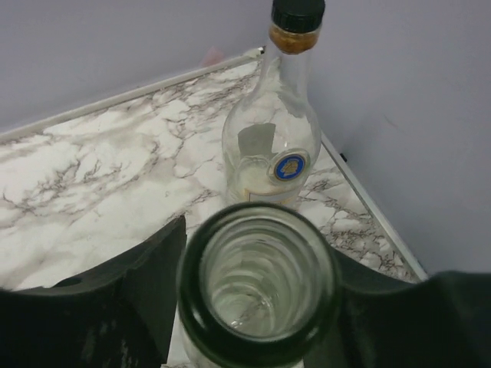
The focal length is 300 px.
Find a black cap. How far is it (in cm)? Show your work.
Pixel: (295, 15)
Endpoints: (271, 16), (321, 16)
Size in pixels = 321 - 271 = 50 px
Real size ≈ 2.6 cm
Distance = focal length * real size / size in pixels = 300 * 2.6 / 50 = 15.6 cm
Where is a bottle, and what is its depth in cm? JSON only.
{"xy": [271, 130], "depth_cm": 22.4}
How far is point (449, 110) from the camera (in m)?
0.278
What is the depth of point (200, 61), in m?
0.477
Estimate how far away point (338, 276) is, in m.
0.076
